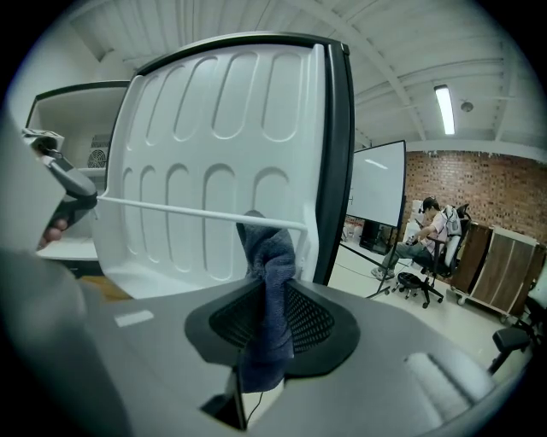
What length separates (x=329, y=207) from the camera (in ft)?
0.420

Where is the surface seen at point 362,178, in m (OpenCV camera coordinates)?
(1.070, -0.461, 1.396)

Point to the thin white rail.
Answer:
(188, 212)

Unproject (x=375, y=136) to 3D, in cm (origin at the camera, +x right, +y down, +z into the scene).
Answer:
(255.5, -203.9, 253.1)

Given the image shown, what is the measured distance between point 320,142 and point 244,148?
8.0 cm

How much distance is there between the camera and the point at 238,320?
70mm

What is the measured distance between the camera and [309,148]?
119mm

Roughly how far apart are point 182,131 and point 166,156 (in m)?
0.041

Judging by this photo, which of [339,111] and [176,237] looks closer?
[339,111]

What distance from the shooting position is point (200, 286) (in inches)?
6.38

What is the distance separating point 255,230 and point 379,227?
348.9 cm

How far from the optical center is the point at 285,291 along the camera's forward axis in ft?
0.321

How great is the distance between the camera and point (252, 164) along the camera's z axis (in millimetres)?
134

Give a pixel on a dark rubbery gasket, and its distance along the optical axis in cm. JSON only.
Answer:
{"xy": [338, 153], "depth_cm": 11.9}

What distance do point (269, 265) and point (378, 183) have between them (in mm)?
1621

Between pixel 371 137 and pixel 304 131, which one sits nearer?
pixel 304 131

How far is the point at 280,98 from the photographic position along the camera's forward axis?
0.395 ft

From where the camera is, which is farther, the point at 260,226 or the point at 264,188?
the point at 264,188

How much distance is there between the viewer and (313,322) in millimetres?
65
